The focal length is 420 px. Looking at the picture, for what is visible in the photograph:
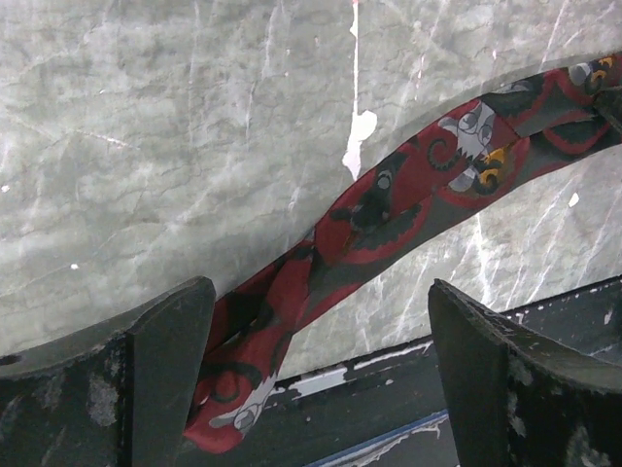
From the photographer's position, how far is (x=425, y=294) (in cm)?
24.6

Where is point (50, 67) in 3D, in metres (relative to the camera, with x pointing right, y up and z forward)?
(-0.088, 0.056, 0.147)

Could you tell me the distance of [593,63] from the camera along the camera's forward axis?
0.241m

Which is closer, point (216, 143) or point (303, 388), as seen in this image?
point (216, 143)

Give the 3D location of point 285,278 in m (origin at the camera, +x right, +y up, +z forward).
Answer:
(-0.011, -0.020, 0.190)

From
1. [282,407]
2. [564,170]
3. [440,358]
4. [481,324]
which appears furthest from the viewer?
[564,170]

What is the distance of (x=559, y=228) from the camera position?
0.914ft

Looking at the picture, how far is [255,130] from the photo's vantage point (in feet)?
0.590

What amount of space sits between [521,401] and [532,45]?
0.220 m

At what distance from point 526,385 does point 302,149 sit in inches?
5.61

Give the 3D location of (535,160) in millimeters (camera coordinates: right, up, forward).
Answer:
(135, 44, 244)

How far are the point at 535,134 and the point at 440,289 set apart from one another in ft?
0.521

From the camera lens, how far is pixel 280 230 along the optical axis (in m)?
0.198

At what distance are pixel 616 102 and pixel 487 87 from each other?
0.080m

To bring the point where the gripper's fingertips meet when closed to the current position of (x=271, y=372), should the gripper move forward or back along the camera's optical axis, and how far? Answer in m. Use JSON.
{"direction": "forward", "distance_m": 0.029}

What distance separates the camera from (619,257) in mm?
320

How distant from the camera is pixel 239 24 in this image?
0.165 m

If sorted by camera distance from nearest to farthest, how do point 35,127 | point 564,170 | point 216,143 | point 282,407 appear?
point 35,127 → point 216,143 → point 282,407 → point 564,170

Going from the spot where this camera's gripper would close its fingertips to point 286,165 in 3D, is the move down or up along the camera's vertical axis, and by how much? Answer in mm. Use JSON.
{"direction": "up", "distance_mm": 49}

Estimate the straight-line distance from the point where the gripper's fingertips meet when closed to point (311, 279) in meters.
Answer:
0.047

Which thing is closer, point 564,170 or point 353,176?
point 353,176

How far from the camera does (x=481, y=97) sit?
0.218 m

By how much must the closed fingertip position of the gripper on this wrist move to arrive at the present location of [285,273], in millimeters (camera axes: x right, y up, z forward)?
(-14, 0, 42)

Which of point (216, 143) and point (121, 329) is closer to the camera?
point (121, 329)

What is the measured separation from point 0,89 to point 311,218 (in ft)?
0.410

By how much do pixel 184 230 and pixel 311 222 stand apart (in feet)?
0.192

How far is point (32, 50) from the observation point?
14.4cm
